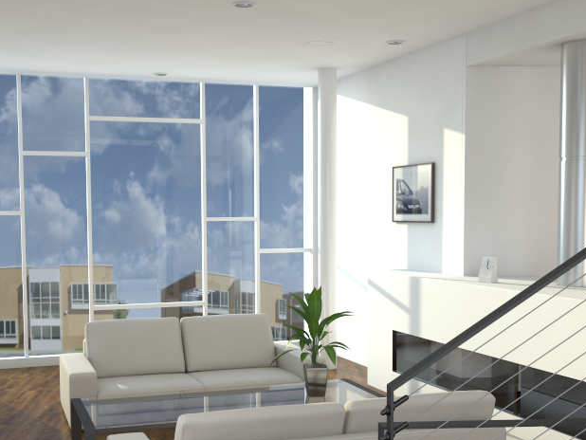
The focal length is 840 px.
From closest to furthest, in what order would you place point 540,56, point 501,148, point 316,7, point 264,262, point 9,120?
point 316,7 → point 540,56 → point 501,148 → point 9,120 → point 264,262

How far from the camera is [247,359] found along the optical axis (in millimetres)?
5616

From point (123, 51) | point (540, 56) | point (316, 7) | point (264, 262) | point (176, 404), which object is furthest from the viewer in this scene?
point (264, 262)

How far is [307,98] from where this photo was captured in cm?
782

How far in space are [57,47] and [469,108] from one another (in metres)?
2.80

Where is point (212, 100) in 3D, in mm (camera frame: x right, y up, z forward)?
(-710, 1055, 7483)

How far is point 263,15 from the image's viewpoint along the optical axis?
16.2 ft

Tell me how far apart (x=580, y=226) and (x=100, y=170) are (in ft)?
13.3

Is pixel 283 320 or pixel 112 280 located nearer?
pixel 112 280

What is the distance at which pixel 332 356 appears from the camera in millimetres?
4325

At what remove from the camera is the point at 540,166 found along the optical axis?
5.60m

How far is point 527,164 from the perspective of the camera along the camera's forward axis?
559 centimetres

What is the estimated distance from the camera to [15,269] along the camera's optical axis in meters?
6.87

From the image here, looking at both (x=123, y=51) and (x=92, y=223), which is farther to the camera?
(x=92, y=223)

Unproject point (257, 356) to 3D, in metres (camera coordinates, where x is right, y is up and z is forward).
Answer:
(-0.24, -0.92, 5.65)

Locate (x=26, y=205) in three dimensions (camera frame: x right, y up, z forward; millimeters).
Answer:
(-2210, 122, 6896)

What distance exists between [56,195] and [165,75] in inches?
53.3

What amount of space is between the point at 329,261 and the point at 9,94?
116 inches

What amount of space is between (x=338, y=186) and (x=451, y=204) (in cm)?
183

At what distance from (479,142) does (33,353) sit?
3989mm

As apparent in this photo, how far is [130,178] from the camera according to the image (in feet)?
23.7

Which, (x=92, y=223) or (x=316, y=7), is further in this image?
(x=92, y=223)

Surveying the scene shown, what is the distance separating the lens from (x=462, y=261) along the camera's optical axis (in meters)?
5.57
